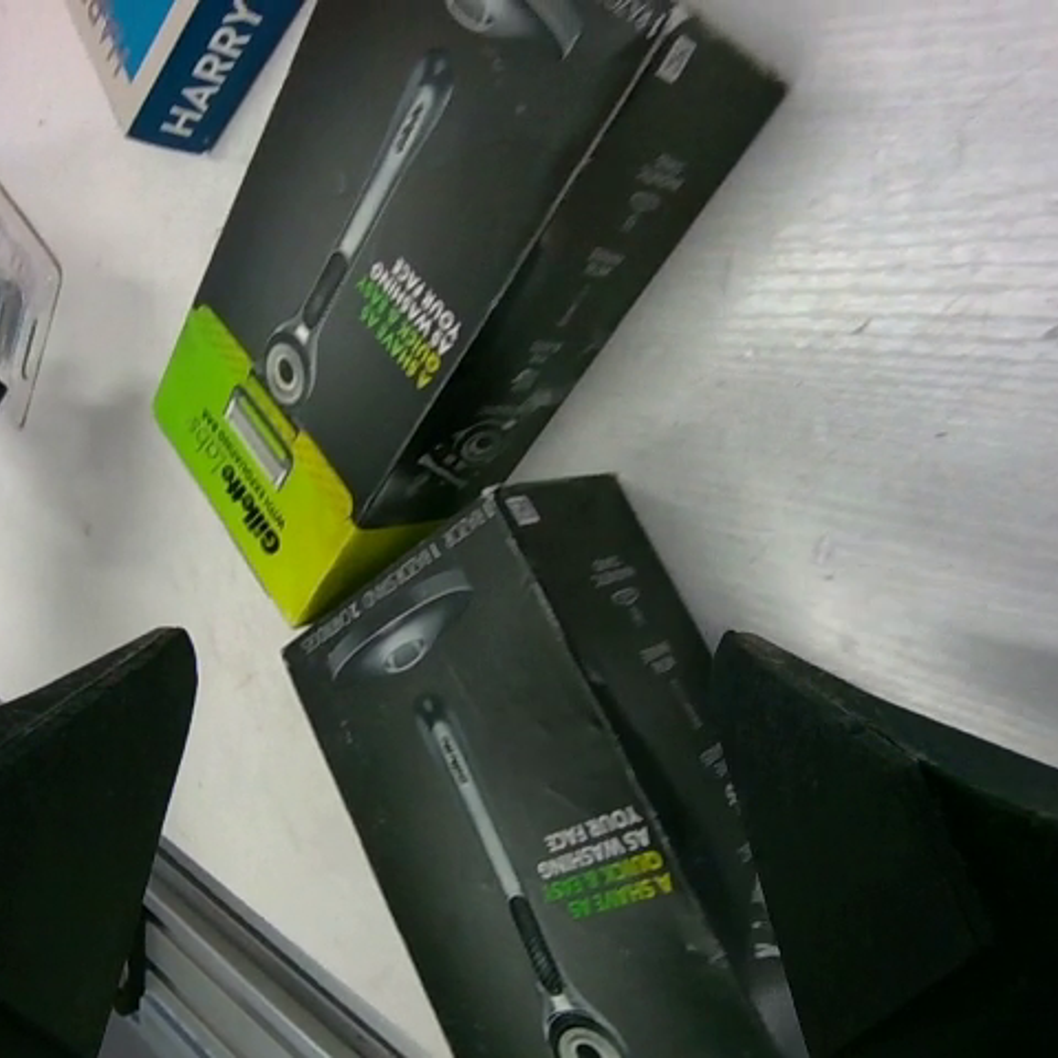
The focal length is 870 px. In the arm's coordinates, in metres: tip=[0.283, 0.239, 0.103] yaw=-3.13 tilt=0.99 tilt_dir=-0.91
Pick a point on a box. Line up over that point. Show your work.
Box: at (177, 65)
Going straight down, the gripper lands at: (704, 559)
Offset right in the picture ~ -0.184 m
Offset up in the picture ~ 0.155 m
Picture right, in the arm's axes = (cos(yaw), sin(yaw)) = (cos(-3.13), sin(-3.13)) = (-1.000, -0.012)
Picture up, in the arm's axes = (-sin(yaw), cos(yaw)) = (0.012, -1.000)
Move = offset right * picture right + offset up * picture up = -0.184 * (-1.000, -0.012) + 0.155 * (0.012, -1.000) = (0.186, -0.153) m
Target = tip + move = (0.283, 0.239) + (0.186, -0.153) = (0.469, 0.086) m
Length of the move = sqrt(0.186**2 + (-0.153)**2) = 0.241 m
Lined up before moving (within 0.02 m)? 0.241 >= 0.02, so no
